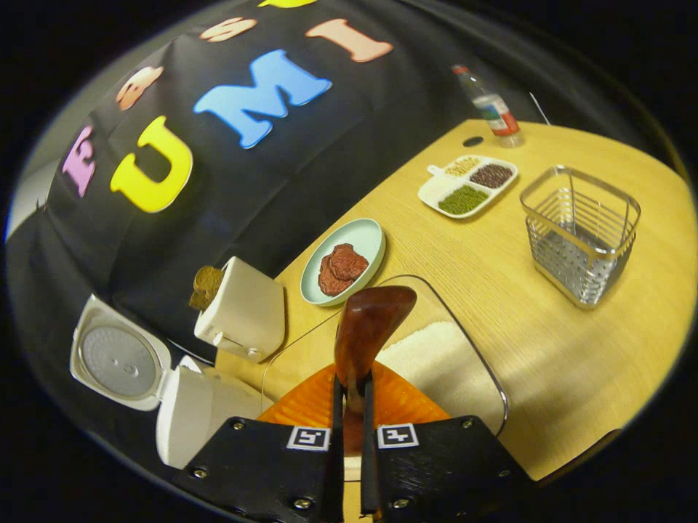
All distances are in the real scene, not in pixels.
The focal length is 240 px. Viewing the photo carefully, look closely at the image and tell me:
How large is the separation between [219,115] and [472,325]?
82.7 cm

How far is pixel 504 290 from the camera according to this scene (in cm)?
22.8

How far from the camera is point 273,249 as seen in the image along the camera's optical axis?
29.14 inches

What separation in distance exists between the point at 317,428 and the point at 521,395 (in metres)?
0.202

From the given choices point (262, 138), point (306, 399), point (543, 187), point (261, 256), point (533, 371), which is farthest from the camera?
point (261, 256)

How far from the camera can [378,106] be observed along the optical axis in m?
0.566

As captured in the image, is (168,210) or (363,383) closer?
(363,383)

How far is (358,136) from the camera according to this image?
615 mm

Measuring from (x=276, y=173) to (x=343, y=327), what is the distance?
66.2 cm

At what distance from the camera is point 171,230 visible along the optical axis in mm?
602

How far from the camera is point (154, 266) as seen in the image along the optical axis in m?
0.625

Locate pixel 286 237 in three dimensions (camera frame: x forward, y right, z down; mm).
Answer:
(733, -201, -87)

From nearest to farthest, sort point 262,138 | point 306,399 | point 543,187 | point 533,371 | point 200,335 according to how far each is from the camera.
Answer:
1. point 306,399
2. point 533,371
3. point 543,187
4. point 200,335
5. point 262,138

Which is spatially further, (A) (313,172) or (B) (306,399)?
(A) (313,172)

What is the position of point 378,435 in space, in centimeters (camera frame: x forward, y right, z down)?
(6.1, 1.0, 7.1)

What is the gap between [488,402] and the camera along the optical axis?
0.152 m

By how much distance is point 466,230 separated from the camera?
1.079 feet

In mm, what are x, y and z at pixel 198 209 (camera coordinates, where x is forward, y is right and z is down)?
(608, -473, -187)

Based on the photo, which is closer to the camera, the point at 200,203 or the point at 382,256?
the point at 382,256

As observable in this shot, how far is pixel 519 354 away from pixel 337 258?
378 millimetres

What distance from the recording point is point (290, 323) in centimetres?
48.7

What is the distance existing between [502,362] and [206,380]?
0.345 metres

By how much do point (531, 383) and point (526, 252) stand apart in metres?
0.181
